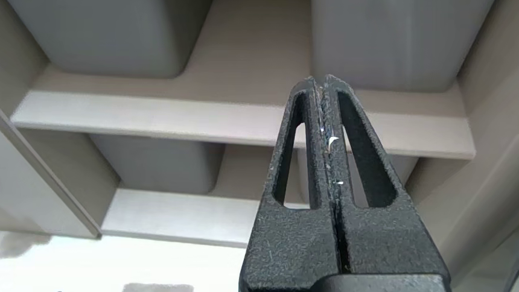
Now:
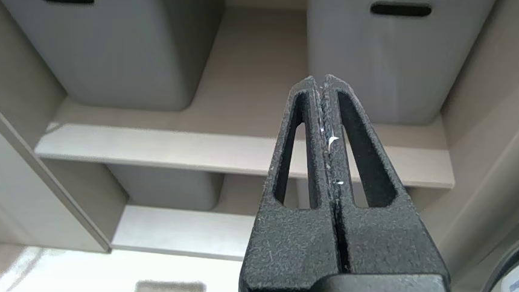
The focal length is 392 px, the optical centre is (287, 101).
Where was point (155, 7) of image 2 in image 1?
out of view
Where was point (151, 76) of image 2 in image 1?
[139, 35]
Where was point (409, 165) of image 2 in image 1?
[424, 135]
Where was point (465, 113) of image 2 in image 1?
[488, 73]
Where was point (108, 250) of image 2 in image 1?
[98, 236]
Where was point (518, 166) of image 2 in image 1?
out of view
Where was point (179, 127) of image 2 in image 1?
[170, 95]
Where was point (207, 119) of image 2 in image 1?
[201, 87]
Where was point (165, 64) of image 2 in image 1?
[153, 20]
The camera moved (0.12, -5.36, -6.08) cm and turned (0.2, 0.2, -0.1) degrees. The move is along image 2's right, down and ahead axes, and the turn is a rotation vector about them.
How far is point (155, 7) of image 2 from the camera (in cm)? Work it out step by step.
Match in image 1: out of view, so can't triangulate
Estimated depth ≈ 52.2 cm
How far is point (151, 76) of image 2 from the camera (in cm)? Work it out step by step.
Match in image 1: (139, 35)
Lens distortion: small
With the camera's turn undone = (139, 35) rotated by (-0.2, -0.2, 0.1) degrees = (138, 36)
Parallax in y = 36 - 76 = -40 px
Pixels from centre = 36 - 101 = -65 px
Depth = (focal length × move down - pixels from centre × move ahead) / parallax = (392 × (-5.36) - (-65) × (-6.08)) / (-40) = (-2101.12 - 395.2) / (-40) = -2496.32 / (-40) = 62.4 cm
